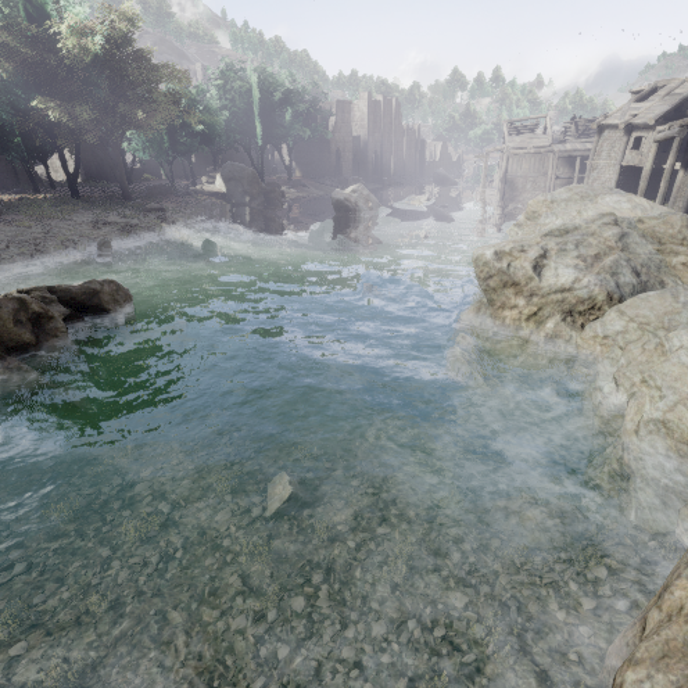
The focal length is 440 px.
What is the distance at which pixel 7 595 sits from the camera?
6026 millimetres

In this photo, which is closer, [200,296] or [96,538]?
[96,538]

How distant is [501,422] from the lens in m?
9.64

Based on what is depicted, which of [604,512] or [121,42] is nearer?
[604,512]

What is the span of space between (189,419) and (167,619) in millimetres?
4597

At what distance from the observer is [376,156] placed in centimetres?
7178

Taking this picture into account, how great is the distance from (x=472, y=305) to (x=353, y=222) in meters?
20.8

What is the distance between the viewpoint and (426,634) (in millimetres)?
5014

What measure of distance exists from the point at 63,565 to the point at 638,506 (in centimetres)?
822

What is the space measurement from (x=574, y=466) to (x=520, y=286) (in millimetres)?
4783

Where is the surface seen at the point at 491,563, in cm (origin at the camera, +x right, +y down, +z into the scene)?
(201, 295, 589)

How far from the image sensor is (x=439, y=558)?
19.7ft

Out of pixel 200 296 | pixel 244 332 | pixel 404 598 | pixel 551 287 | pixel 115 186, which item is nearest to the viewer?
pixel 404 598

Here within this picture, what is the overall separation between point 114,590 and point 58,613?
0.59 metres

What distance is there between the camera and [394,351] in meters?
13.5

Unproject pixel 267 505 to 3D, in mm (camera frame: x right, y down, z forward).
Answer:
(-1157, 2493, 7058)

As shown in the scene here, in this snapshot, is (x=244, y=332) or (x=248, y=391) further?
(x=244, y=332)

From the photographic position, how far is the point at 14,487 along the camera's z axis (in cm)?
806

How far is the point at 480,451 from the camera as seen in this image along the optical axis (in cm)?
944

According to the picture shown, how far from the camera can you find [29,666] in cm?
514

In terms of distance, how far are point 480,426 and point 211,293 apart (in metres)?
12.6

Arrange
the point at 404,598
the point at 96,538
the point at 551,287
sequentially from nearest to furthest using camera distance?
the point at 404,598, the point at 96,538, the point at 551,287

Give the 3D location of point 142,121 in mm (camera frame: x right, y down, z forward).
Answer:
(-12364, -13842, 28361)
